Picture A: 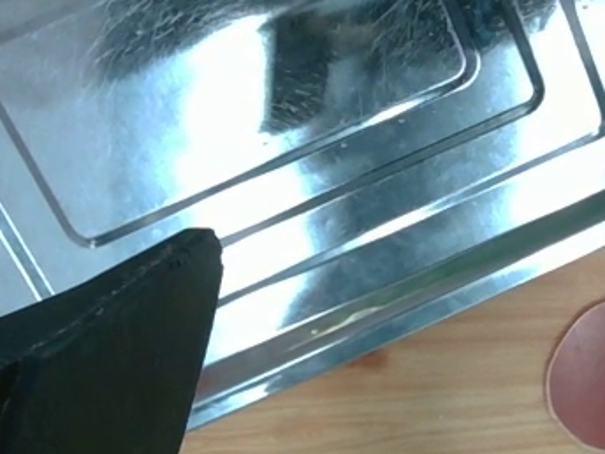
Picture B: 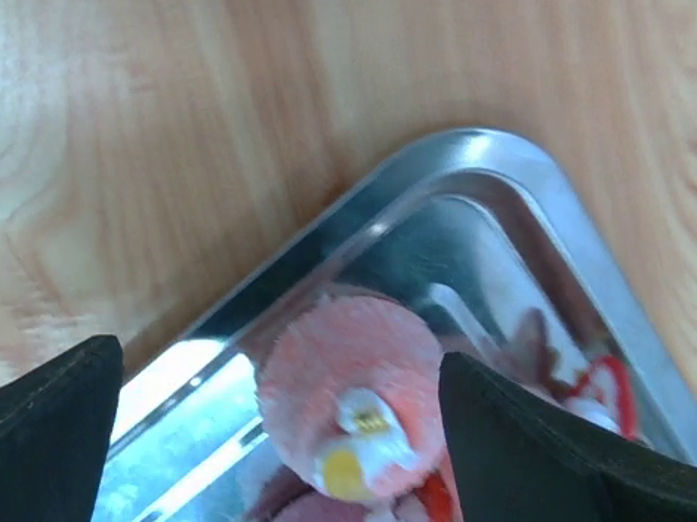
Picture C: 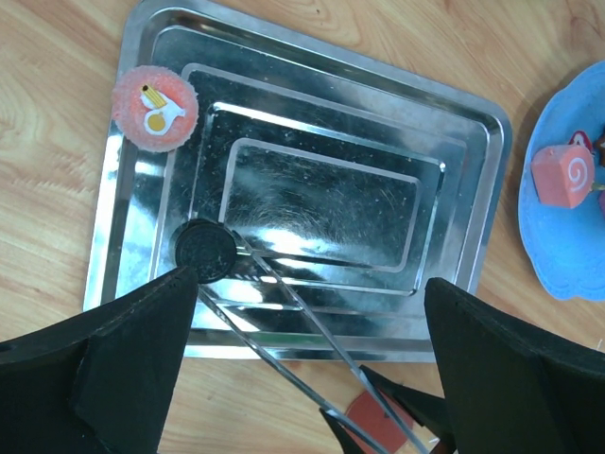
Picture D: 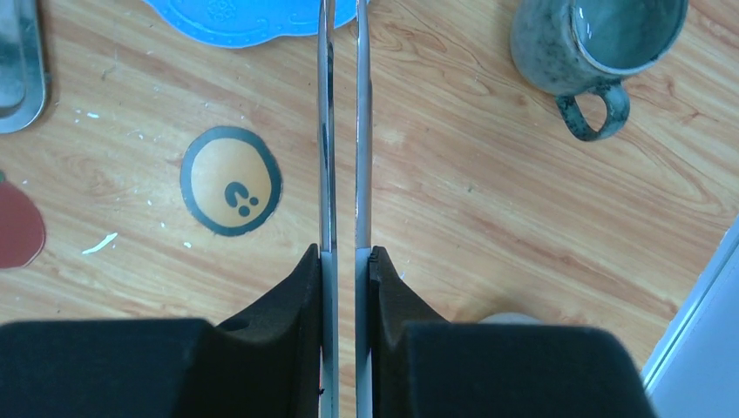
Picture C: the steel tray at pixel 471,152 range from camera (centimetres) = 39.0
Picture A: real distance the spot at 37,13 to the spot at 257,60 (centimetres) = 8.3
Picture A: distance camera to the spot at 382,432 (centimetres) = 34.6
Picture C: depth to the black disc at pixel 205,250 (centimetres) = 30.4
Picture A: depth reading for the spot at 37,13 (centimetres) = 29.9
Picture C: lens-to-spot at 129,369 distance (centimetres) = 9.8
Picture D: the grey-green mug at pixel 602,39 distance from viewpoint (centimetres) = 30.1
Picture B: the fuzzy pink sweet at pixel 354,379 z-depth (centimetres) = 14.4
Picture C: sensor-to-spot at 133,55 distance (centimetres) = 27.2
